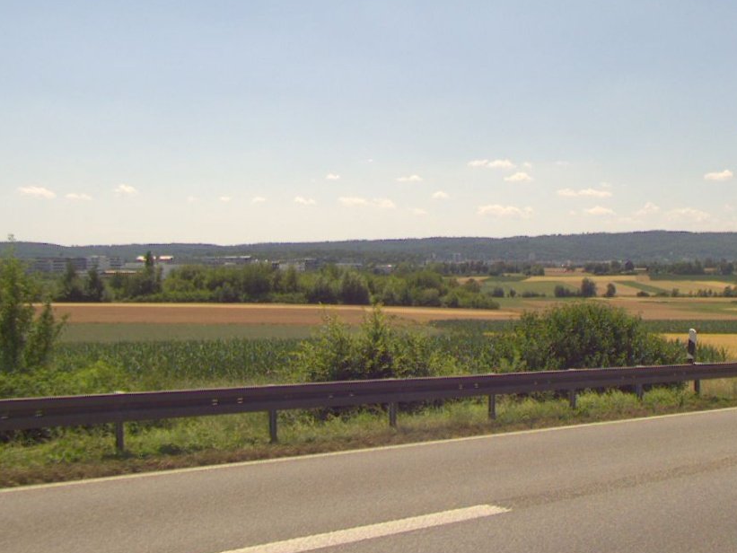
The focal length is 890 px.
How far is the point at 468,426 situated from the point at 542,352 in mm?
7977

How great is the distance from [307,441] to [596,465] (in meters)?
3.44

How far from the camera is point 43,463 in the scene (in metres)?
8.83

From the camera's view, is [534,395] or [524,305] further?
[524,305]

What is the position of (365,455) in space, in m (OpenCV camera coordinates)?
(-0.02, 1.93, 9.87)

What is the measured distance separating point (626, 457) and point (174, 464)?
4.95m

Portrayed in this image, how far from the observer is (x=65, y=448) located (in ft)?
30.6

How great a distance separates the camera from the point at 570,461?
30.7ft

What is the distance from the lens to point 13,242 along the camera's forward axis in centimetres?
1376

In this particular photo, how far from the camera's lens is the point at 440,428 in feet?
39.5

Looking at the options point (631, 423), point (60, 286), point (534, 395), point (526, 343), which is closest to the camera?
point (631, 423)

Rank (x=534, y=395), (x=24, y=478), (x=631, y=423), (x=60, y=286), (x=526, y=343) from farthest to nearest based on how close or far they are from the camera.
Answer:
1. (x=526, y=343)
2. (x=534, y=395)
3. (x=60, y=286)
4. (x=631, y=423)
5. (x=24, y=478)

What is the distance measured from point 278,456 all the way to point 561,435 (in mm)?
4002

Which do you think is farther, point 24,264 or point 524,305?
point 524,305

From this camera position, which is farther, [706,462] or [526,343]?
[526,343]

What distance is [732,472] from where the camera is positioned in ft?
28.8

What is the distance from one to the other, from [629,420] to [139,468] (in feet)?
25.2

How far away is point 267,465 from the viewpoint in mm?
9389

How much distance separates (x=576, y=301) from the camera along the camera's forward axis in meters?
21.5

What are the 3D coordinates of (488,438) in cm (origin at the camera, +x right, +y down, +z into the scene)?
(158, 204, 1151)

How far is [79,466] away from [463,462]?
393cm

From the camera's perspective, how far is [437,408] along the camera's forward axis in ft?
50.2

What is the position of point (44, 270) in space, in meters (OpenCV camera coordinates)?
(-4.93, -0.07, 13.85)
